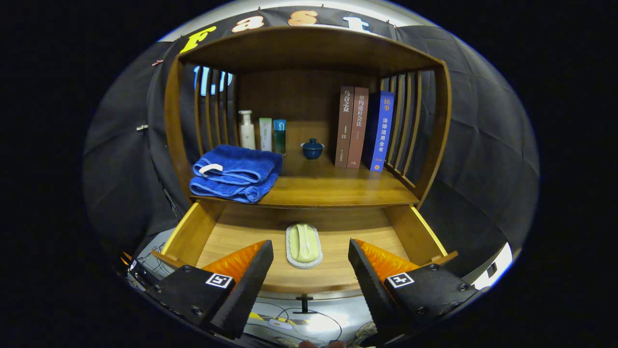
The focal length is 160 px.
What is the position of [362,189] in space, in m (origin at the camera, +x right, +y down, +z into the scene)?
(0.114, 0.022, 0.348)

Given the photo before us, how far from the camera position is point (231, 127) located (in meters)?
0.477

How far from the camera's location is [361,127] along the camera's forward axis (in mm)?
393

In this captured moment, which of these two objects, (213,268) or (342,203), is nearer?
(213,268)

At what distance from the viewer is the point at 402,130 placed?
0.366 metres

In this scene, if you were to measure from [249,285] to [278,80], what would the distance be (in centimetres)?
61.4

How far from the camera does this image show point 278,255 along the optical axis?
29.6cm

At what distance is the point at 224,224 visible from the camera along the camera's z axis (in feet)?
1.176

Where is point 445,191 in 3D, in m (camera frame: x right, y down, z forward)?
(0.708, 0.064, 0.622)

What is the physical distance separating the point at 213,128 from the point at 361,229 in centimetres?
51.6

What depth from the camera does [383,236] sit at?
1.133 feet

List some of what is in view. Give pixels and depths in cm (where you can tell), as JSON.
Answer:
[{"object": "small dark blue lidded cup", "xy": [312, 149], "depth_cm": 46.5}, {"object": "wooden cabinet", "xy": [309, 53]}, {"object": "pale green tube", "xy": [265, 133], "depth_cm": 46.0}, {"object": "drawer", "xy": [192, 231], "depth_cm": 24.8}, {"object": "folded blue towel", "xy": [236, 173], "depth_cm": 29.4}, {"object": "countertop", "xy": [333, 188], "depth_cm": 34.9}]

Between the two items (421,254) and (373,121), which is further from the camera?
(373,121)

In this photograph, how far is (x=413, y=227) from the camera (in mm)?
285

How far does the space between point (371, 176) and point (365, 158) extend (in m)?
0.093

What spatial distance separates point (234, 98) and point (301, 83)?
24.5cm

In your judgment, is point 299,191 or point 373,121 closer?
point 299,191

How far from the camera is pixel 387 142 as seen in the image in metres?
0.394
